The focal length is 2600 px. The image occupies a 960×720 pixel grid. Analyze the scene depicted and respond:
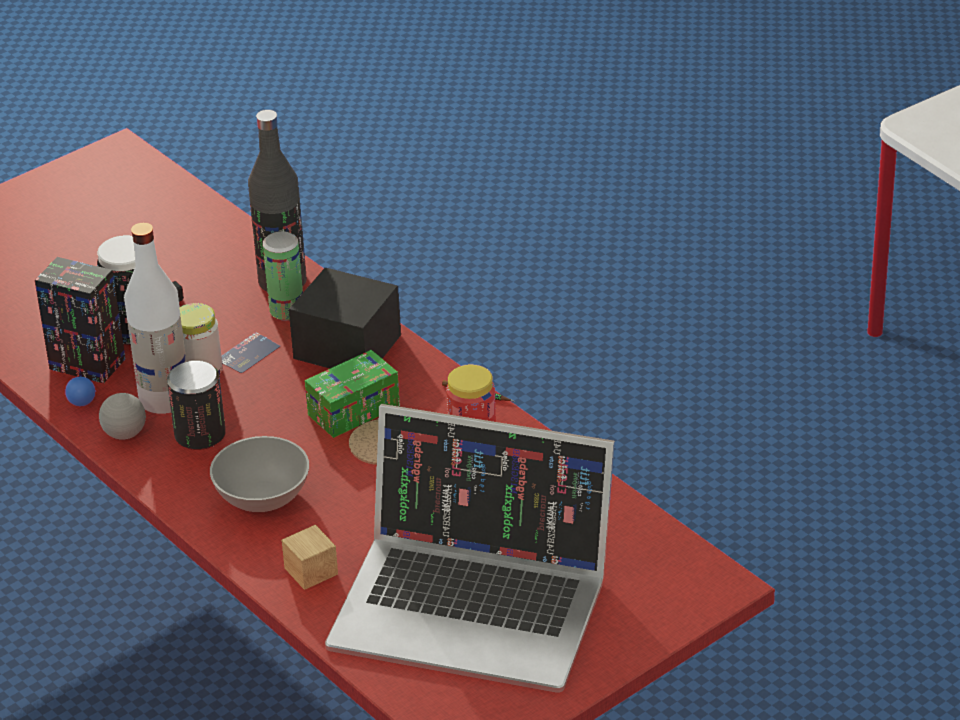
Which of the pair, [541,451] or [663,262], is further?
[663,262]

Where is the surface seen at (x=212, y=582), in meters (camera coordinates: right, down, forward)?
(-0.451, 0.375, 4.386)

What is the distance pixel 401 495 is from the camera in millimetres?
3502

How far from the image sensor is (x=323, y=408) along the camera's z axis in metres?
3.718

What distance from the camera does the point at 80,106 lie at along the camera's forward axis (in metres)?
5.602

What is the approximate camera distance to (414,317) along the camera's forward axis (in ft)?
16.275

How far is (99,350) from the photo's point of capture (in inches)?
150.05

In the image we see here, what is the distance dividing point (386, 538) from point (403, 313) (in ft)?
4.849

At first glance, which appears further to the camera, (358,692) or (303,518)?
(303,518)

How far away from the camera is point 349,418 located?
373.0cm

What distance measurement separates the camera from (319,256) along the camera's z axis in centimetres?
513.0

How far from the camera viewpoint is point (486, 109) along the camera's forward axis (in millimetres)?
5541

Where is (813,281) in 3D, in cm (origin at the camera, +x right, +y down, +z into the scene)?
(64.3, -15.1, 501.2)

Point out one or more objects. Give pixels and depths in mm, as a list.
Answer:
- card (249, 352): 3897 mm
- bottle (273, 195): 3901 mm

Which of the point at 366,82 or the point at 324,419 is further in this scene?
the point at 366,82

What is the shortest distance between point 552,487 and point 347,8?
267.5cm

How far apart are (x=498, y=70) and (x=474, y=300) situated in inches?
33.27

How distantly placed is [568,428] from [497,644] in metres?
1.344
